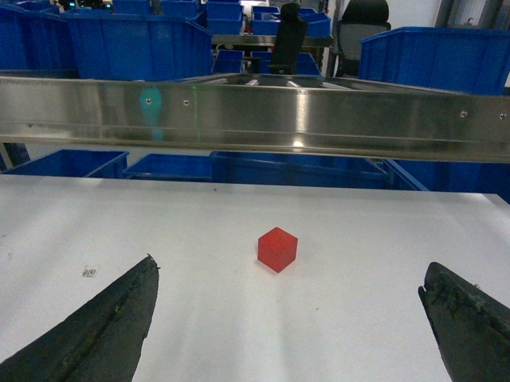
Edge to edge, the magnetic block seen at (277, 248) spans 5.2 centimetres.
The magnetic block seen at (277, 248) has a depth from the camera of 38.1 centimetres.
